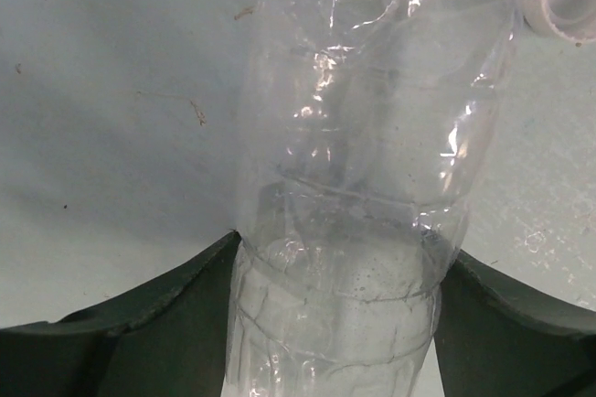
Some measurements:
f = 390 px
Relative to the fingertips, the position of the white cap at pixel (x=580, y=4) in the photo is higher.
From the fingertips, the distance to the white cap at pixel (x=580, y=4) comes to 11 centimetres.
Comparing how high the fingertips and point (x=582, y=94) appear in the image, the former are lower.
